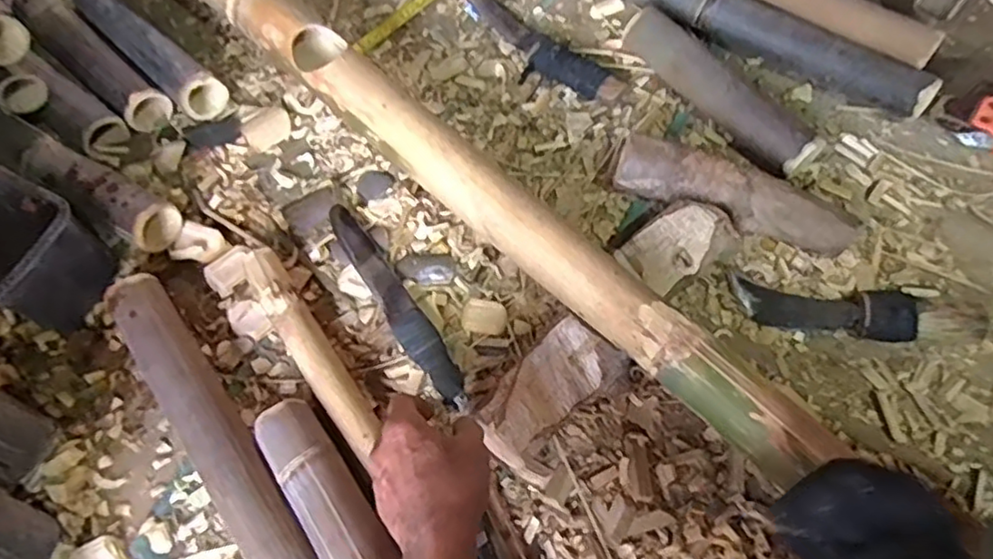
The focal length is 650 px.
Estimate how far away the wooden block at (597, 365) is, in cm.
64.4
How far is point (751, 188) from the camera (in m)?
0.671
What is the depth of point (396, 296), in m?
0.665
